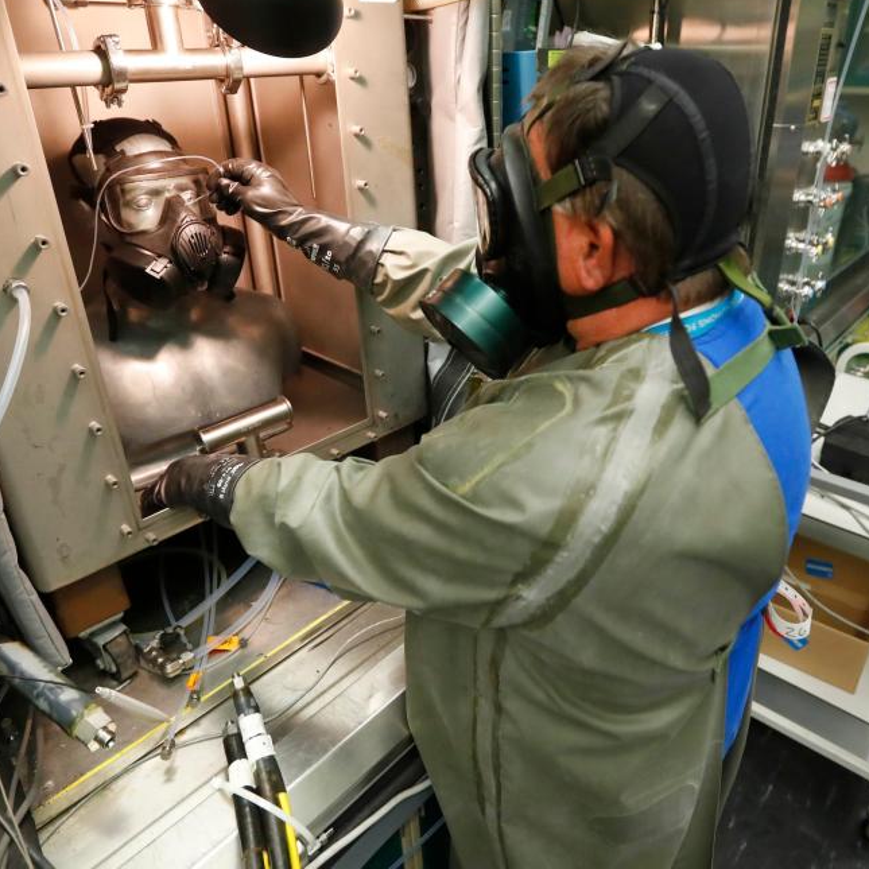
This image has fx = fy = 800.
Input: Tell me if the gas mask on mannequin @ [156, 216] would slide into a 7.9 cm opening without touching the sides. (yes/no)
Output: No
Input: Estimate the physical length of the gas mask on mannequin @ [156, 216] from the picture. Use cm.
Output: 32.7
